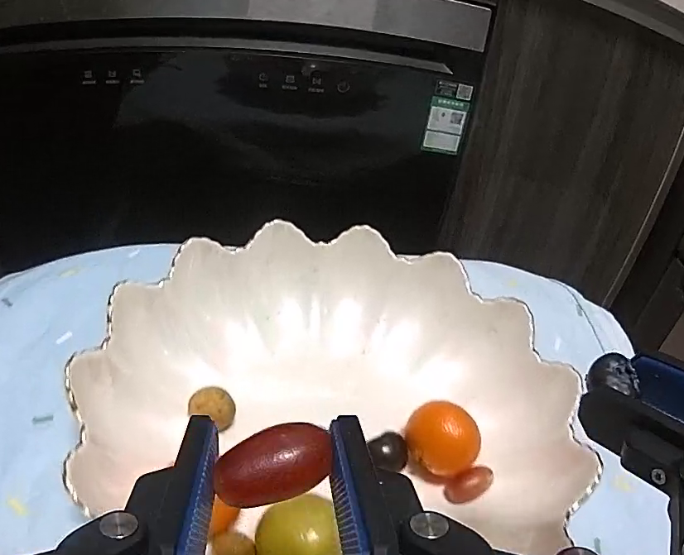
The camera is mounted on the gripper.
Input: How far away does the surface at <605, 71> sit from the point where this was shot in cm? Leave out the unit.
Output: 50.5
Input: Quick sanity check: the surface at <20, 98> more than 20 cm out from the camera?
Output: Yes
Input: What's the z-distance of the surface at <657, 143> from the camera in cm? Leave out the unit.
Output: 56.6
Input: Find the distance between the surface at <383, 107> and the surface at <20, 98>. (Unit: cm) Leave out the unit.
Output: 40.6
